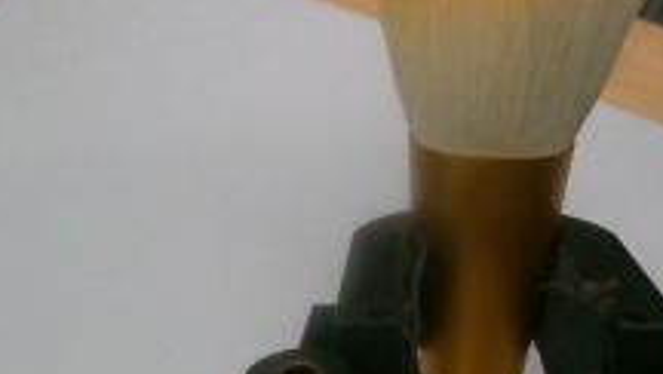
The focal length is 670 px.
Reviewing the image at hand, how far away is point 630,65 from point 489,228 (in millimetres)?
351

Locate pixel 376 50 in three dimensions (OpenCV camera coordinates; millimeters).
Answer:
(28, -81, 406)

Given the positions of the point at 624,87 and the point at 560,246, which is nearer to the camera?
the point at 560,246

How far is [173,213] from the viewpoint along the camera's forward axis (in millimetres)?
355

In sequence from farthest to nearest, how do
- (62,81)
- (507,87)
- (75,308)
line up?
1. (62,81)
2. (75,308)
3. (507,87)

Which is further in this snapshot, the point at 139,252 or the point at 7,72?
the point at 7,72

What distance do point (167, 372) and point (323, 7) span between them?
0.254 m

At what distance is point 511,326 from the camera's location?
0.306 ft

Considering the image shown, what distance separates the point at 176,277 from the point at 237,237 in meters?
0.035

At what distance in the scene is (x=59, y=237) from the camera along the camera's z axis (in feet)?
1.176

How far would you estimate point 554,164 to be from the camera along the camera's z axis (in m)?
0.083

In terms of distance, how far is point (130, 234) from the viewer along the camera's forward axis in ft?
1.153

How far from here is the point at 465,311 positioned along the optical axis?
0.093m

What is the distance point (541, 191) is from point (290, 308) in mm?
232

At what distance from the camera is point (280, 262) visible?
0.322 metres

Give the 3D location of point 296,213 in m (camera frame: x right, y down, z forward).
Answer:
(-0.017, 0.014, 0.340)

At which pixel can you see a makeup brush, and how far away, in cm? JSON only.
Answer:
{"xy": [486, 182], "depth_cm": 8.4}

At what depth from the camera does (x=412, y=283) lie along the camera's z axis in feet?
0.276
